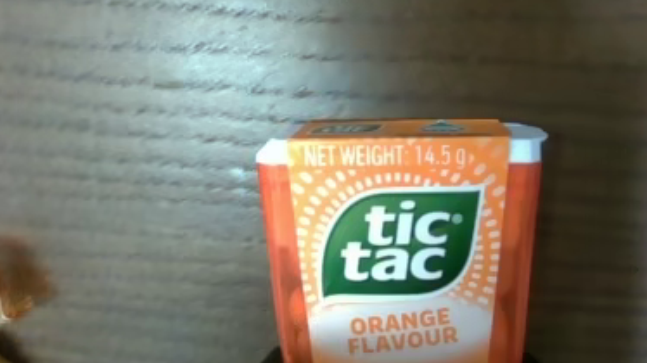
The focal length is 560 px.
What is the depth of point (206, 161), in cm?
8.9
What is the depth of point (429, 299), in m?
0.071
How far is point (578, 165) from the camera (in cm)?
8.9
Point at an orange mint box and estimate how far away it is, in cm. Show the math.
Position in the image: (402, 196)
Opposite edges: (275, 305), (526, 305)
Span in the image = 526 - 275 = 251 px
Actual span ≈ 3.3 cm
Depth = focal length × actual span / span in the image = 560 × 3.3 / 251 = 7.4 cm
